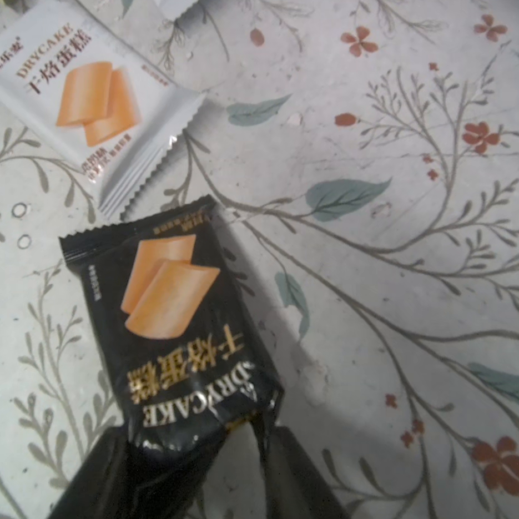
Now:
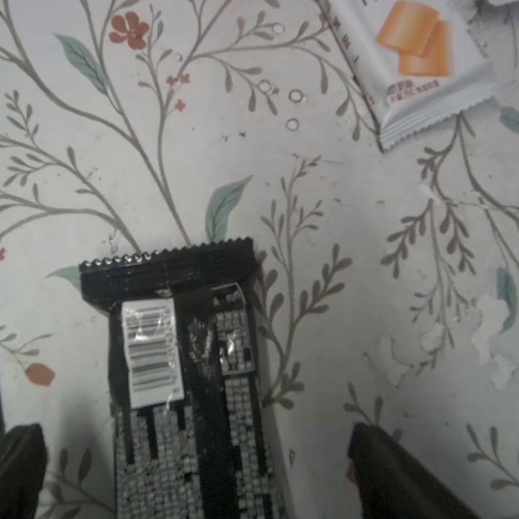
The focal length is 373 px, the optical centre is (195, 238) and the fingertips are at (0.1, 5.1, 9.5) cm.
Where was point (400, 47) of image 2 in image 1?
[83, 119]
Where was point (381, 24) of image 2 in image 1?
[58, 104]
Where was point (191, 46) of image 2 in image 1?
out of view
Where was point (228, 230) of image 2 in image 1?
out of view
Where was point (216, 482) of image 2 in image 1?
out of view
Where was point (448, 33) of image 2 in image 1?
[125, 79]
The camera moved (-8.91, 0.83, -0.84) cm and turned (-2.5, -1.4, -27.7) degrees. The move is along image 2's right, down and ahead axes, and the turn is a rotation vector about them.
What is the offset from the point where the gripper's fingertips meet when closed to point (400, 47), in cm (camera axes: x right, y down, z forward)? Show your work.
Match in image 1: (83, 119)
Lens distortion: small
Corrected for the turn = (83, 119) rotated by (2.5, 1.4, 27.7) degrees = (163, 65)
Disparity in x = 163 - 400 = -237 px
Pixels from centre = 163 - 195 = -32 px
Depth = (focal length * move right - pixels from centre * move ahead) / disparity = (373 * (-8.91) - (-32) * (-0.84)) / (-237) = (-3323.43 - 26.88) / (-237) = -3350.31 / (-237) = 14.1 cm
Right of the camera ~ 7.8 cm
Down from the camera ~ -6.7 cm
Offset = (right, down, depth) - fingertips = (7.8, -6.7, 14.1) - (0.1, 5.1, 9.5) = (7.7, -11.8, 4.6) cm
Would closing now pinch that exact spot? no
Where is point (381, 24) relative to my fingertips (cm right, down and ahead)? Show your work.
Match in image 1: (58, 104)
Lens distortion: small
Corrected for the turn = (58, 104) rotated by (2.5, 1.4, 27.7) degrees = (148, 40)
Disparity in x = 148 - 381 = -233 px
Pixels from centre = 148 - 195 = -47 px
Depth = (focal length * move right - pixels from centre * move ahead) / disparity = (373 * (-8.91) - (-47) * (-0.84)) / (-233) = (-3323.43 - 39.48) / (-233) = -3362.91 / (-233) = 14.4 cm
Right of the camera ~ 7.2 cm
Down from the camera ~ -7.7 cm
Offset = (right, down, depth) - fingertips = (7.2, -7.7, 14.4) - (0.1, 5.1, 9.5) = (7.1, -12.8, 4.9) cm
Would closing now pinch that exact spot? no
